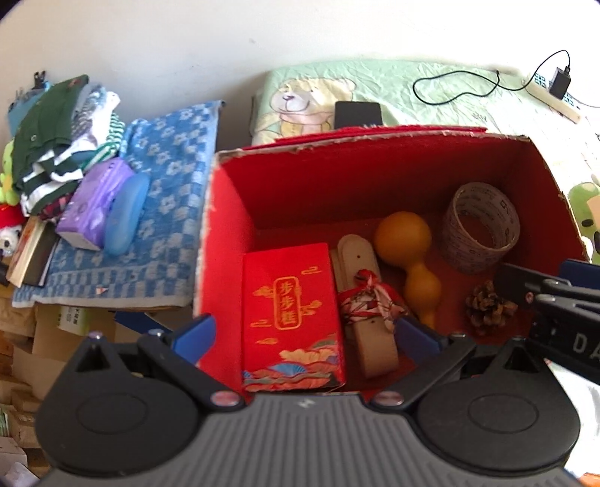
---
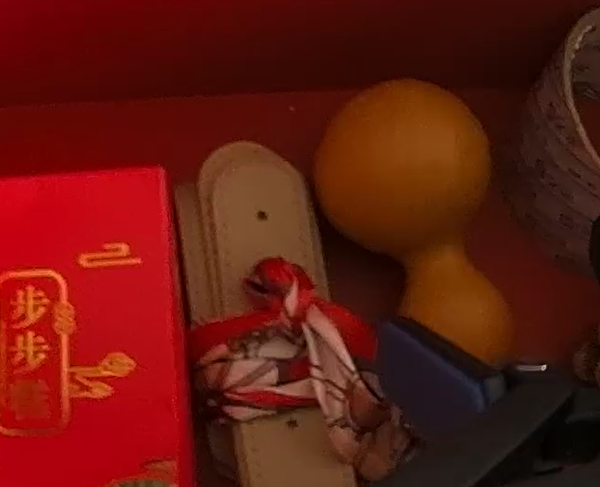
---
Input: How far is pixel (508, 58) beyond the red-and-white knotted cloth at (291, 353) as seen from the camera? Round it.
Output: 0.05 meters
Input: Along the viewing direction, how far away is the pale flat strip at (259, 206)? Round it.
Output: 0.21 meters
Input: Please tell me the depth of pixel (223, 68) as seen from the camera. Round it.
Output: 0.23 meters
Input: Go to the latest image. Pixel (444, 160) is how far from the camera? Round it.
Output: 0.20 meters
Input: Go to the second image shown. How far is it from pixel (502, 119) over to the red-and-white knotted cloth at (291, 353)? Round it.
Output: 0.13 meters
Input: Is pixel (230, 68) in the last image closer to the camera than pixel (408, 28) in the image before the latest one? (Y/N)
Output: Y
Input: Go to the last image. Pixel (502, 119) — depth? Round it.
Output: 0.26 meters
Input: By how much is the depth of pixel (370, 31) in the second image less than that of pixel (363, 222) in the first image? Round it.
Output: 0.09 meters
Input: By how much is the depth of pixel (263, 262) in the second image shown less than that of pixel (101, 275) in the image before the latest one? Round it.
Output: 0.14 meters
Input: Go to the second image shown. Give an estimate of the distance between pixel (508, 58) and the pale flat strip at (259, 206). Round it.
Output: 0.11 meters
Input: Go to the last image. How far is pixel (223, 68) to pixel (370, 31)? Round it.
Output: 0.05 meters
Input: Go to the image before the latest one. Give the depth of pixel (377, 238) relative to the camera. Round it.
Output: 0.25 meters
